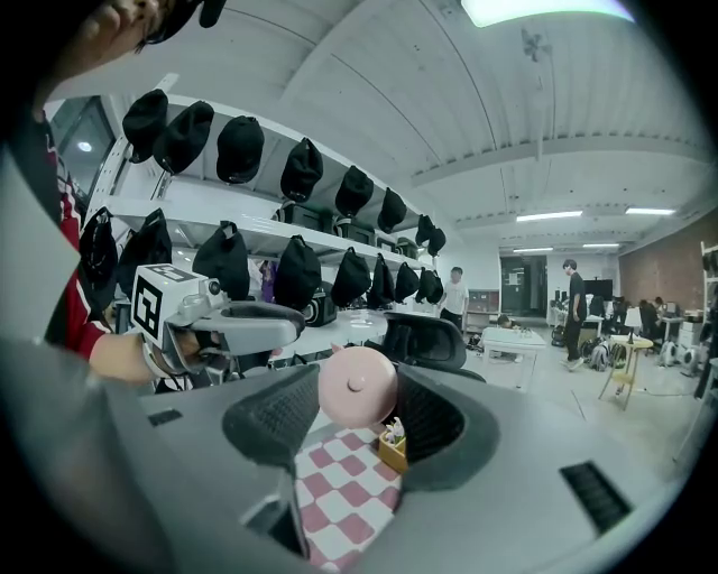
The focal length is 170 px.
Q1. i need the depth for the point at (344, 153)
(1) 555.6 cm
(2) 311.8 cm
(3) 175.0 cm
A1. (3) 175.0 cm

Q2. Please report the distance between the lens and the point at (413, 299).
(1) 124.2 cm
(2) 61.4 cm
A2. (1) 124.2 cm

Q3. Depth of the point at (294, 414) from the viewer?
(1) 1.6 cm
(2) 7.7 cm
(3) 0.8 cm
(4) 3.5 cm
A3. (2) 7.7 cm

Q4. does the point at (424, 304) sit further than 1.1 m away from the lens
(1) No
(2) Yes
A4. (2) Yes

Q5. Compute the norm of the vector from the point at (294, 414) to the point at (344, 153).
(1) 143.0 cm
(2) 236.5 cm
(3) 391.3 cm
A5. (2) 236.5 cm

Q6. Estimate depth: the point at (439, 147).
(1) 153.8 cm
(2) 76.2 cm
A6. (1) 153.8 cm

